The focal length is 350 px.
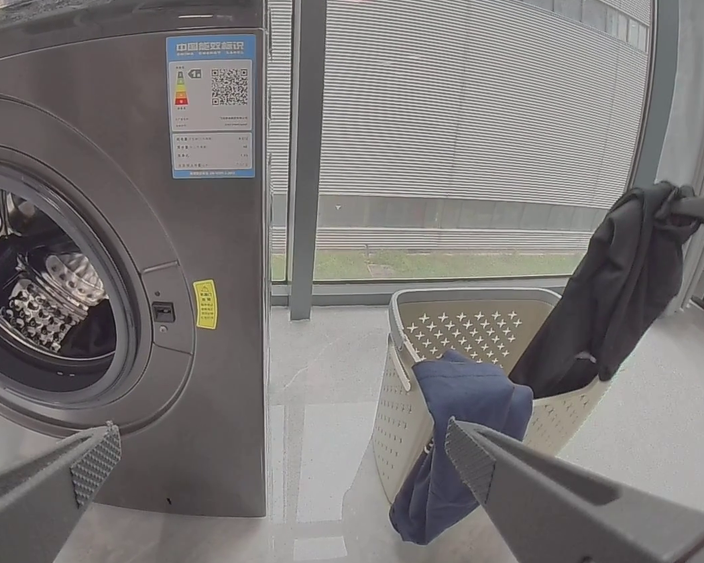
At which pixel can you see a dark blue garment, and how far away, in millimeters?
(475, 391), 407 millimeters

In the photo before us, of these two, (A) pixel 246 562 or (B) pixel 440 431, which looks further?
(A) pixel 246 562

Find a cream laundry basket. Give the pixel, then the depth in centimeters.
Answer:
[464,323], 69.0 centimeters

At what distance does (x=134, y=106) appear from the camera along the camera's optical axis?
206 millimetres

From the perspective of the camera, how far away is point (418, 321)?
663 mm

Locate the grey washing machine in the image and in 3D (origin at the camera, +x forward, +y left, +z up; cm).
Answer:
(74, 184), at (23.0, 23.4, 8.2)

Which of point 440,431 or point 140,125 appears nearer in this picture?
point 140,125

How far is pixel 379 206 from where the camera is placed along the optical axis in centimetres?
115.3

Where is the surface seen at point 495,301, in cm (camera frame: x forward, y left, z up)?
(68.1, -28.3, -4.1)

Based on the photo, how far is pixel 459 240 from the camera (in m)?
1.296

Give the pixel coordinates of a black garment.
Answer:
(619, 285)

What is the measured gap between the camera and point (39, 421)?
35.6 cm

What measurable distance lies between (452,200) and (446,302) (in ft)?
2.163

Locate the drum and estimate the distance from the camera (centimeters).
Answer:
(37,285), 51.4 centimeters

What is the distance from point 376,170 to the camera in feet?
3.562

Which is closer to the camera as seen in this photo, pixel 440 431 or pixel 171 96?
pixel 171 96

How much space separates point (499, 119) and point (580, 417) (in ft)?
3.117

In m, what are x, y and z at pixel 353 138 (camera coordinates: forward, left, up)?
(1.016, -0.015, 0.434)

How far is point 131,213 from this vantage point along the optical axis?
251 millimetres

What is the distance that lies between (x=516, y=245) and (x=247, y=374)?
130.5cm

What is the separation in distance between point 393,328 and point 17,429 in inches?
24.34

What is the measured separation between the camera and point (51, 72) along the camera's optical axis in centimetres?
17.3
